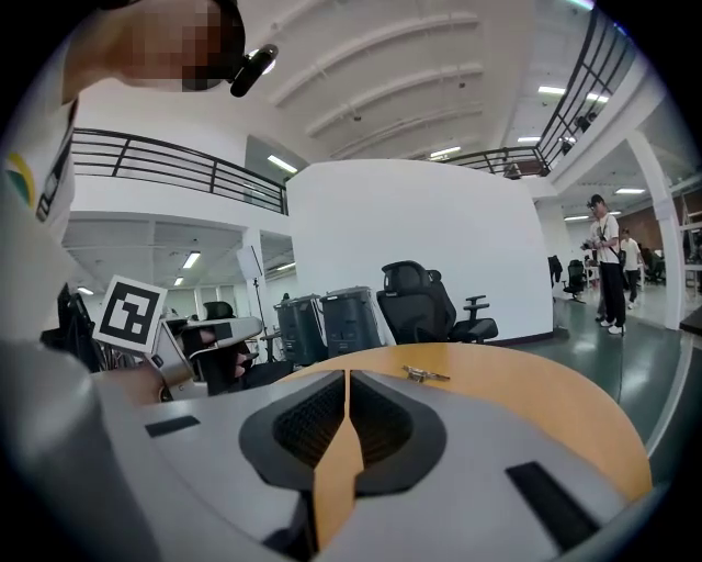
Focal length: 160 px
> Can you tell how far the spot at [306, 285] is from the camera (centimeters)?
320.2
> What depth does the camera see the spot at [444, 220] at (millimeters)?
2123
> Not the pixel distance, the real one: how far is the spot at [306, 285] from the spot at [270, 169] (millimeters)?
4610
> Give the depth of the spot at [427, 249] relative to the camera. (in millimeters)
2247
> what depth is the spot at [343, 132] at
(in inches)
189.8
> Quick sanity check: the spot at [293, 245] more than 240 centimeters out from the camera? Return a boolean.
True
